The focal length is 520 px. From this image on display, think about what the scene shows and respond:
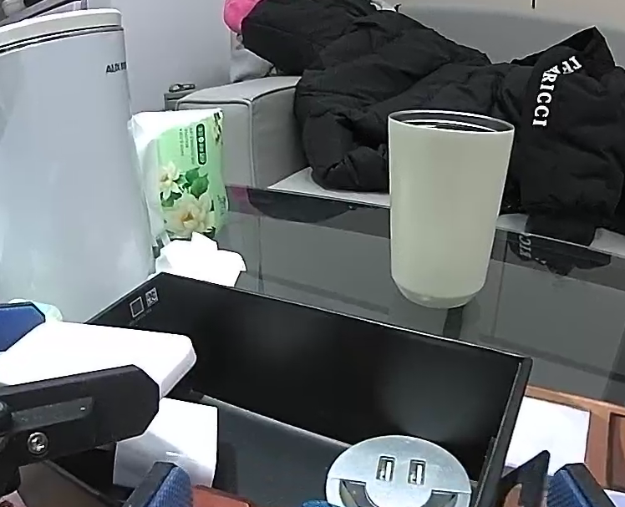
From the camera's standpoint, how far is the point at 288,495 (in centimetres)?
20.2

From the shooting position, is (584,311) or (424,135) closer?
(424,135)

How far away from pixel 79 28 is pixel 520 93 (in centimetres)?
70.9

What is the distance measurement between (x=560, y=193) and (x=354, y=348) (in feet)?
1.87

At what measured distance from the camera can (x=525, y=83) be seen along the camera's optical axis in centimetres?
79.1

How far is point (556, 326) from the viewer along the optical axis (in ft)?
1.07

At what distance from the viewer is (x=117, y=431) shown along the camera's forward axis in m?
0.12

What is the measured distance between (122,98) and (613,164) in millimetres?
629

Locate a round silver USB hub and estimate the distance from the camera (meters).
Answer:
[398, 485], 0.184 meters

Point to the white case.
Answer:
(97, 360)

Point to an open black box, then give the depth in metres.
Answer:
(348,360), 0.208 metres

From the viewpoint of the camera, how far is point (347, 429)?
0.734 feet

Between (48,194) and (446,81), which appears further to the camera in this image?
(446,81)

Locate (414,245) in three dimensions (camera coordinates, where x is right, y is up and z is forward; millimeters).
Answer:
(70, 6, 346)

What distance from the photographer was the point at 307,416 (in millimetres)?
233

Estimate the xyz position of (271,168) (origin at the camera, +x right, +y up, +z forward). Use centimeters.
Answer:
(-7.8, 16.0, 95.2)

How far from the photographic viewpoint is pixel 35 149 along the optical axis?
1.000 feet

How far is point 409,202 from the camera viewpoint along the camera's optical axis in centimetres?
33.6

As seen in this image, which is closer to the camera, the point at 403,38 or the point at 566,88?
the point at 566,88

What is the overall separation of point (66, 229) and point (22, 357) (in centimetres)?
18.9
